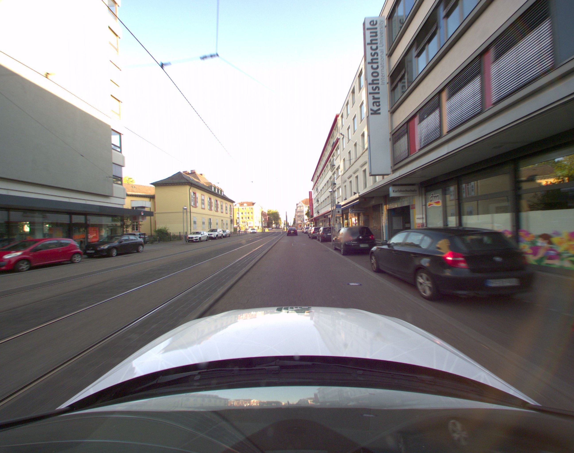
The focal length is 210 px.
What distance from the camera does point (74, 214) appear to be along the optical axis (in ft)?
53.9

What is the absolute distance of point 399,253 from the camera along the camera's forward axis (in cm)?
524

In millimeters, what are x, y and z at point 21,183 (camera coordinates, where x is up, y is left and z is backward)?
(2538, 16710, -13319)

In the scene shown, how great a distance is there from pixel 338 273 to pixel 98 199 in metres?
21.9

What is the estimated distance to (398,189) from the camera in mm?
10878

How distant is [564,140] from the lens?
499 cm

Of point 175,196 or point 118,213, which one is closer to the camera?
point 118,213

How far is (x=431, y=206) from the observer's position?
10.1 meters

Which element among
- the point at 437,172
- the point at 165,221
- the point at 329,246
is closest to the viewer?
the point at 437,172

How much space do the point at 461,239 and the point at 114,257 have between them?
18.5m

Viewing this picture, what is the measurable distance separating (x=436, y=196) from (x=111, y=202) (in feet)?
83.1

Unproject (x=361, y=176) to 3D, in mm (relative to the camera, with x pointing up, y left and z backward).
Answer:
(4527, -6651, -20230)

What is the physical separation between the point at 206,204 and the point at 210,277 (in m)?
37.7

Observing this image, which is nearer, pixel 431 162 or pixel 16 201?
pixel 431 162

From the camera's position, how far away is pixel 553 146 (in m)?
5.36

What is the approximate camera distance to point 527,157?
19.5ft

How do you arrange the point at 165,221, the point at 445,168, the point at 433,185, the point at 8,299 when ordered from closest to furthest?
the point at 8,299 → the point at 445,168 → the point at 433,185 → the point at 165,221

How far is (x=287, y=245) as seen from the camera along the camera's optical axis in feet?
57.9

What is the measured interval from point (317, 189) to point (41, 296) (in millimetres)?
51135

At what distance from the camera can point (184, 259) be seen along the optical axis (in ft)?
34.9

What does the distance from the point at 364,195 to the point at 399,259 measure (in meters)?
10.2

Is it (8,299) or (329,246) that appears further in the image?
(329,246)

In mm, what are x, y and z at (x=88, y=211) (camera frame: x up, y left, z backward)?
(999, 14911, -15820)
